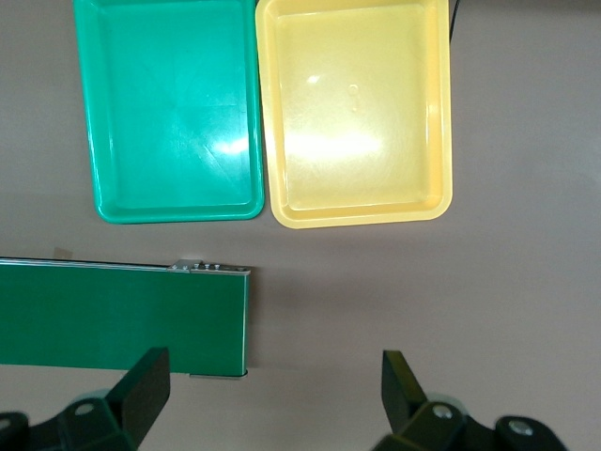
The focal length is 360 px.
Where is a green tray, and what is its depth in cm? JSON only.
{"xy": [170, 75], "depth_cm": 53.7}
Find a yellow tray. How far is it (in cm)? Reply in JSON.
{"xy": [355, 85], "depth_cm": 53.5}
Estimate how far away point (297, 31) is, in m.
0.527
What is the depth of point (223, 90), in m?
0.538
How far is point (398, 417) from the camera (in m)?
0.122
